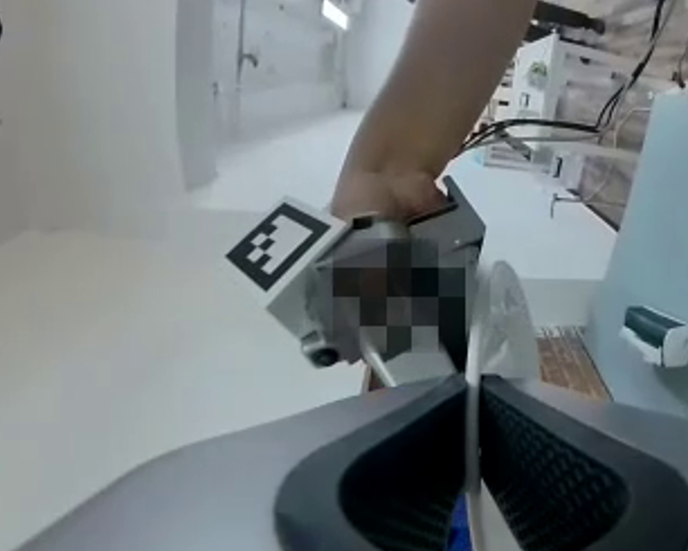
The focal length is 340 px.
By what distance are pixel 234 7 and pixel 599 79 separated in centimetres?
318.1

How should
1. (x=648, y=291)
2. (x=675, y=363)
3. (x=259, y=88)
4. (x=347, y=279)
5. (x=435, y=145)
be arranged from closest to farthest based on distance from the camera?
(x=347, y=279) < (x=435, y=145) < (x=675, y=363) < (x=648, y=291) < (x=259, y=88)

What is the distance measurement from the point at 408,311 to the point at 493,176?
2132 millimetres

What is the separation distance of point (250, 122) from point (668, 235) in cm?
346.2

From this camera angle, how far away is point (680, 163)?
0.458m

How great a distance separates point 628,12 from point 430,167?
2912 millimetres

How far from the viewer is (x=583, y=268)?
3.053 ft

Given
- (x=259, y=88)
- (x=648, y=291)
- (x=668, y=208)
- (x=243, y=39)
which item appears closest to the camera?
(x=668, y=208)

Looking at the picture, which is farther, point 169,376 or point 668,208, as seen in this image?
point 169,376

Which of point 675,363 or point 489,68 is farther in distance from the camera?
point 675,363

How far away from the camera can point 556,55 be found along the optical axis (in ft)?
4.384

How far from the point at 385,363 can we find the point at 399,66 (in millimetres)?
204

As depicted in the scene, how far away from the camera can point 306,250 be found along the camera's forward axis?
7.63 inches

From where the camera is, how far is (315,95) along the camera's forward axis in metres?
4.411

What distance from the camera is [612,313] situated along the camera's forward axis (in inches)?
29.51

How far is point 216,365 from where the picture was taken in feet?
2.593

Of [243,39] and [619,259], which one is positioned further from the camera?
[243,39]

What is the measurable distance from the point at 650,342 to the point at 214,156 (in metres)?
1.471

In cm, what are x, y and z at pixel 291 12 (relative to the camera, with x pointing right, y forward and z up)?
(-81.1, 335.3, 289.4)

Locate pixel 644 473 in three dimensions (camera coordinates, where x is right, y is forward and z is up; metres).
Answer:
(0.051, 0.045, -0.041)

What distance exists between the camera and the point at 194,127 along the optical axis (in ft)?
3.779

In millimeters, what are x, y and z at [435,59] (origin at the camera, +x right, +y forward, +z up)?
(56, 209, 154)

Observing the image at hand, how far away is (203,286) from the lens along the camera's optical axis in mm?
1057
